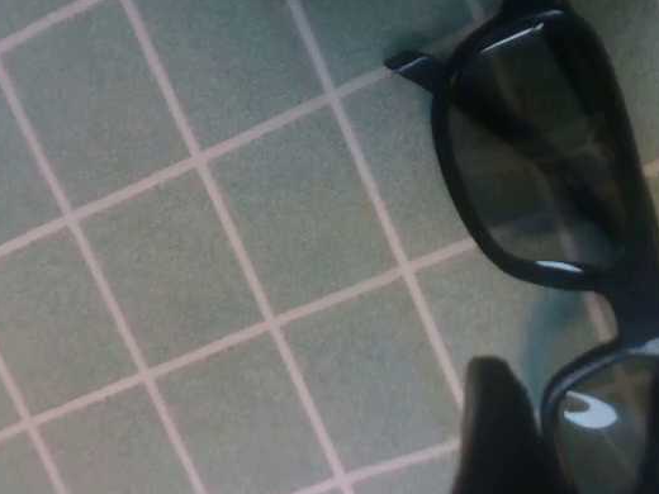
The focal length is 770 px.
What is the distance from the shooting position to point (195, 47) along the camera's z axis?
20.7 cm

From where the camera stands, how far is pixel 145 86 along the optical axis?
0.688ft

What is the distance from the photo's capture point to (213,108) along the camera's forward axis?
0.209 metres

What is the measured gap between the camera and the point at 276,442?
0.224m

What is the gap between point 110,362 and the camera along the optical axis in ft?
0.738

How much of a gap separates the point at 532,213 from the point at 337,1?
2.88 inches

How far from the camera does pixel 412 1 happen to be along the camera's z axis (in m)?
0.197

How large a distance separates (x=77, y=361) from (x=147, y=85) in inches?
3.24

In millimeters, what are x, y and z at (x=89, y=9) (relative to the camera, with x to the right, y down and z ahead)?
(-63, -62, 208)

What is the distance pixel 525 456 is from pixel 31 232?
0.183 meters

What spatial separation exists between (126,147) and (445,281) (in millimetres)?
95

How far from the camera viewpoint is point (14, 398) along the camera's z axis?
229 mm

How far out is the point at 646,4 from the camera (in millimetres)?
189

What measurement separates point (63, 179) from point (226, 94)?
2.03 inches

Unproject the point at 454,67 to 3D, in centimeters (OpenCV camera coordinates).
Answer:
(3.1, -4.4, 19.2)

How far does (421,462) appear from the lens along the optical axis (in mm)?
215

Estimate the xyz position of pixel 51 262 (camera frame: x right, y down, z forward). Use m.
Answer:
(-0.079, 0.005, 0.221)

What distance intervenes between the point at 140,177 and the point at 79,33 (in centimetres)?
4.0
